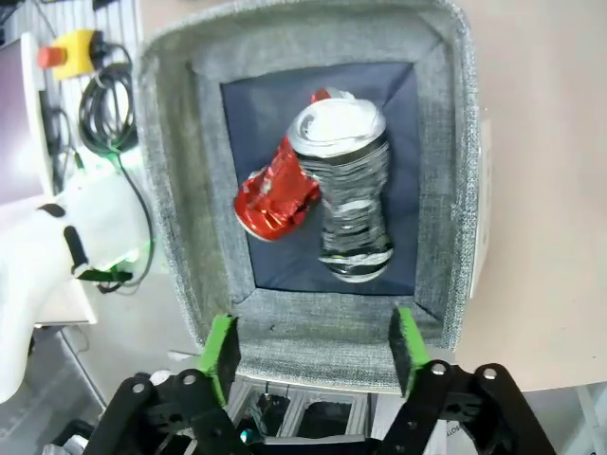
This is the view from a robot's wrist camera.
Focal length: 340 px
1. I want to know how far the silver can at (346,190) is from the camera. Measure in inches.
~9.5 in
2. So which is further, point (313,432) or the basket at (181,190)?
Point (313,432)
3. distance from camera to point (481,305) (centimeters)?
~29.1 cm
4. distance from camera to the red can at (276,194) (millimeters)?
~248 mm
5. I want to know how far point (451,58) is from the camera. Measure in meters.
~0.197 m
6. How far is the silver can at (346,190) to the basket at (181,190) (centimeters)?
~13.2 cm
